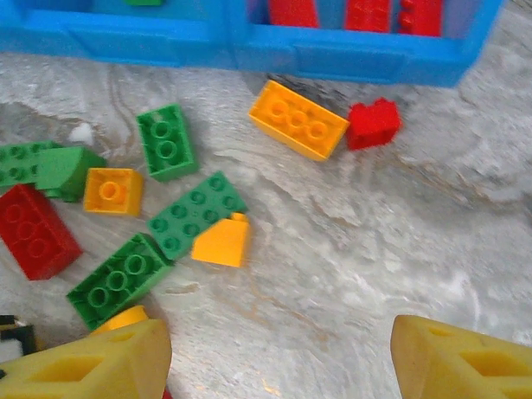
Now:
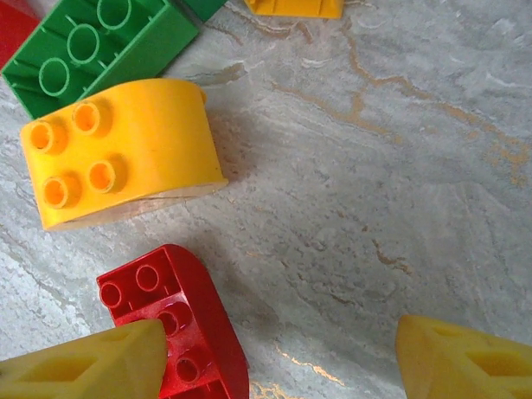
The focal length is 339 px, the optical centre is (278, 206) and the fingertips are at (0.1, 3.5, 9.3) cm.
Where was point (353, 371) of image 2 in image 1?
out of view
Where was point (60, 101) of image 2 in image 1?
[99, 313]
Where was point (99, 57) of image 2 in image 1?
[126, 288]
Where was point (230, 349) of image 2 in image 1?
out of view
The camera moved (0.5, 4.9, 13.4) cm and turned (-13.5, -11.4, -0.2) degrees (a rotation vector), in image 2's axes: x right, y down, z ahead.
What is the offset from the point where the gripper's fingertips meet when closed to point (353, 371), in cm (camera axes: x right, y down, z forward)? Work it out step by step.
In image 1: out of view, so can't triangulate
Depth by eye ~ 11.7 cm
Right of the camera = (x - centre x) * depth / focal length = (353 - 278) * 11.7 / 339 = 2.6 cm
Down from the camera = (y - centre y) * depth / focal length = (371 - 206) * 11.7 / 339 = 5.7 cm
Offset = (right, down, depth) - fingertips = (2.6, 5.7, 11.7) - (0.1, 3.5, 9.3) = (2.5, 2.2, 2.4) cm
If I closed now, would that point be between the fingertips? no
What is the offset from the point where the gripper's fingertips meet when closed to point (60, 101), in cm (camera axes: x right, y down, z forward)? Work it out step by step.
In image 1: (99, 313)
Lens distortion: small
Corrected for the turn = (99, 313) rotated by (13.5, 11.4, 0.2) degrees = (183, 224)
Shift in x = 183 - 60 = 123 px
Pixels from centre = 183 - 278 = -95 px
Depth = (focal length * move right - pixels from centre * move ahead) / shift = (339 * 0.5 - (-95) * 13.4) / 123 = (169.5 - (-1273)) / 123 = 1442.5 / 123 = 11.7 cm
Right of the camera = (x - centre x) * depth / focal length = (60 - 278) * 11.7 / 339 = -7.5 cm
Down from the camera = (y - centre y) * depth / focal length = (101 - 206) * 11.7 / 339 = -3.6 cm
Offset = (right, down, depth) - fingertips = (-7.5, -3.6, 11.7) - (0.1, 3.5, 9.3) = (-7.6, -7.1, 2.4) cm
If I closed now, would that point be between the fingertips? no
